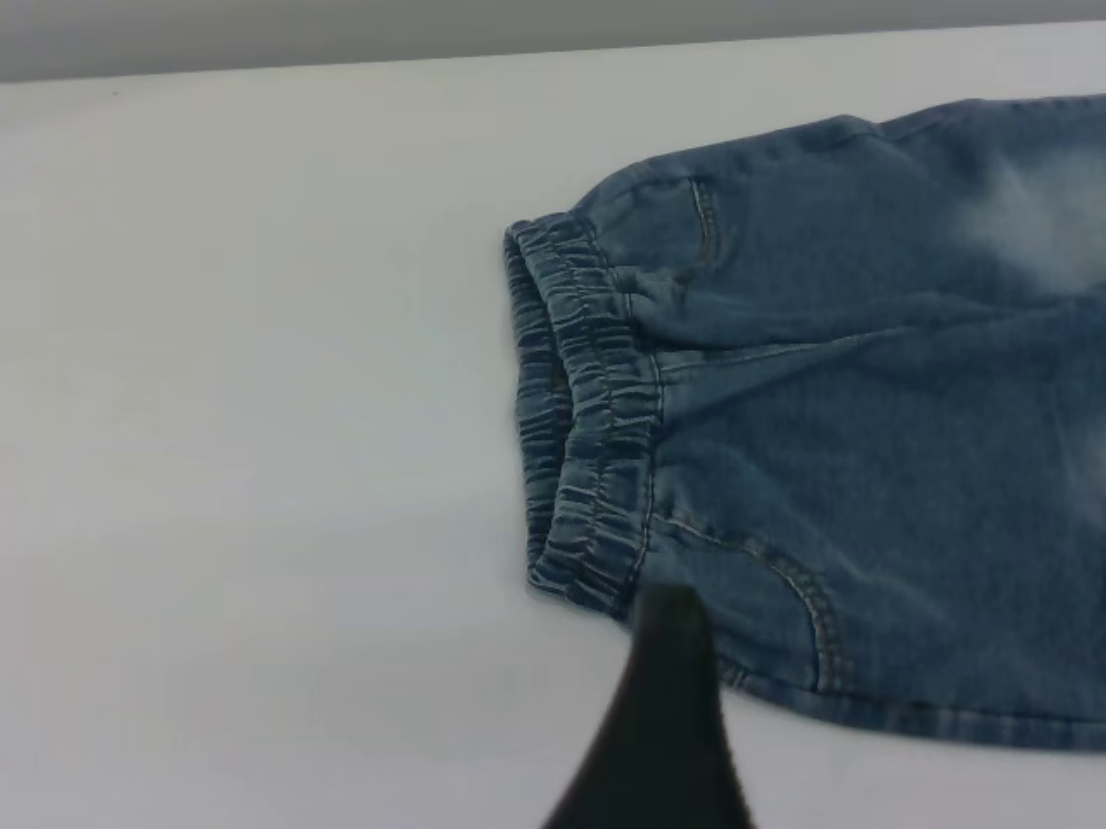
**Width of the waistband please.
Options: 3.2 cm | 7.1 cm | 4.8 cm**
7.1 cm

